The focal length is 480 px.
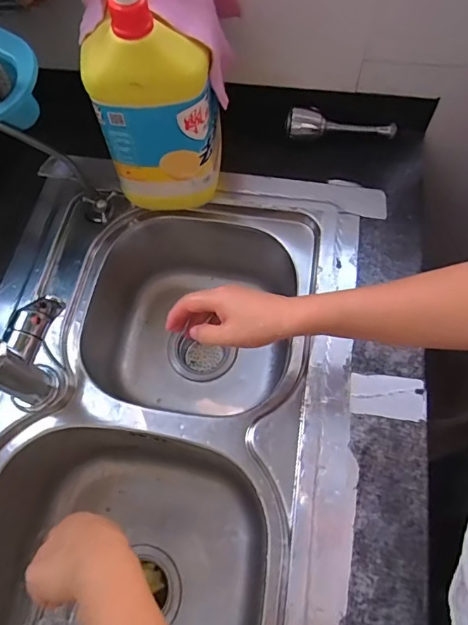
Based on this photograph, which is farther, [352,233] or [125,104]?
[352,233]

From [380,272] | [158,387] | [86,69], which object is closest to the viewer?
[86,69]

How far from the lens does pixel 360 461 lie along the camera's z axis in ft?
1.696

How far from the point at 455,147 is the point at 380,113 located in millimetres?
143

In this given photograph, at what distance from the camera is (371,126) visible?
0.683 m

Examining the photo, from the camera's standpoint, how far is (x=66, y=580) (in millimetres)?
389

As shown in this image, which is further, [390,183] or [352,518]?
[390,183]

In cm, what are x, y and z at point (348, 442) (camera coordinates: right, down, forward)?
(12.3, 13.8, 52.4)

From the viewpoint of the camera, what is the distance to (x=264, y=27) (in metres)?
0.594

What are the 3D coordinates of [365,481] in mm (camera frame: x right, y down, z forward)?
(137, 173, 509)

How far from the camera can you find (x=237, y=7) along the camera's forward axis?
56.8 centimetres

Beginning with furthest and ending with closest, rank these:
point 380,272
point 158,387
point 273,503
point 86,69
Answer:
point 158,387, point 380,272, point 273,503, point 86,69

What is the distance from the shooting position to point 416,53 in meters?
0.585

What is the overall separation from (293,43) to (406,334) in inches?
16.75

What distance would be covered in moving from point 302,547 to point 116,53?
19.81 inches

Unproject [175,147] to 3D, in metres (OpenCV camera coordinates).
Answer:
(-0.067, -0.189, 0.529)

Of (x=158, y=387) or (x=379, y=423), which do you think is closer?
(x=379, y=423)

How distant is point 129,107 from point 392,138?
401mm

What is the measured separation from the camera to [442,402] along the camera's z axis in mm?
944

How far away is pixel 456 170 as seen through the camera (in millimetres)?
762

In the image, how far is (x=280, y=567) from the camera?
49.4 centimetres

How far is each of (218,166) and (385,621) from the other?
54.9 cm

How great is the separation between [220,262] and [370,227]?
0.244 meters
